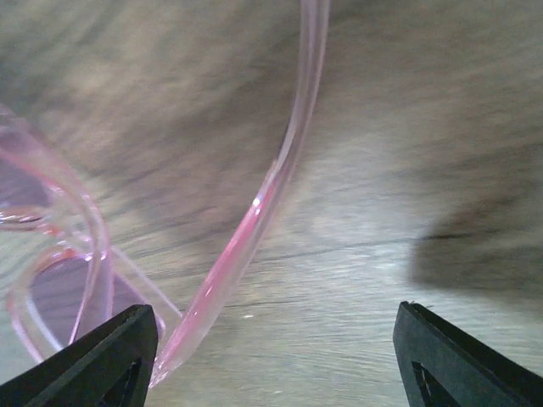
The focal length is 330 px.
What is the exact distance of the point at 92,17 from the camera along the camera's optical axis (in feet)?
0.382

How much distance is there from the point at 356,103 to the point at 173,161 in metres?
0.074

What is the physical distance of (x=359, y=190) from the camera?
0.099 m

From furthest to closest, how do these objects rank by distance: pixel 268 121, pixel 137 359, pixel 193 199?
pixel 193 199 → pixel 268 121 → pixel 137 359

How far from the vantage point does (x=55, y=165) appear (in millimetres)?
168

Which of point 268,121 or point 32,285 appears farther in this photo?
point 32,285

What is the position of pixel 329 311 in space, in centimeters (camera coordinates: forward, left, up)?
(12.6, -2.3, -4.1)

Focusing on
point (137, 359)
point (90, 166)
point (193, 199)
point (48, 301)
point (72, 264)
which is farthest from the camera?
point (48, 301)

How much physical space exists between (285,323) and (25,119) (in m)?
0.160

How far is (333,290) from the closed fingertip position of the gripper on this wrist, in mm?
34

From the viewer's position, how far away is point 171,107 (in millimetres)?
118

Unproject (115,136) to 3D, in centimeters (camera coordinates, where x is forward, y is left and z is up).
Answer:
(13.8, 6.5, 2.8)

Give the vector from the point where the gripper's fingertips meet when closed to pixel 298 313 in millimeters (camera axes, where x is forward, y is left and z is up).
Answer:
(39, -10, -10)

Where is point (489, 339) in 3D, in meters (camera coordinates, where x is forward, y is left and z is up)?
(0.101, -0.068, -0.042)

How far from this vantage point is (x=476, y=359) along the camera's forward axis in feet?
0.200

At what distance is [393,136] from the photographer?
0.088 m

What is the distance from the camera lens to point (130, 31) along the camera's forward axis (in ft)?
0.367

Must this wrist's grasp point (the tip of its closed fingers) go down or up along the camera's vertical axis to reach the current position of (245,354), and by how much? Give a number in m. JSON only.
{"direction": "down", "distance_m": 0.041}

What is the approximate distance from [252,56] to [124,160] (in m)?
0.078

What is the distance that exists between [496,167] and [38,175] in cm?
20.6

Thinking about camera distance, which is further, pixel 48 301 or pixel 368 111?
pixel 48 301

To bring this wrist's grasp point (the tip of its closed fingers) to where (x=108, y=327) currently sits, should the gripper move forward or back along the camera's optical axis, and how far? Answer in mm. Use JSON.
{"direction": "back", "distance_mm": 20}

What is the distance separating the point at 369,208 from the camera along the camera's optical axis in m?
0.100

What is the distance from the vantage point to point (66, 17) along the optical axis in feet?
0.400

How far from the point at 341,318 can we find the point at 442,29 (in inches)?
3.87

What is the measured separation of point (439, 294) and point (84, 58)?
0.500 feet

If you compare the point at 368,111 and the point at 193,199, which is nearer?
the point at 368,111
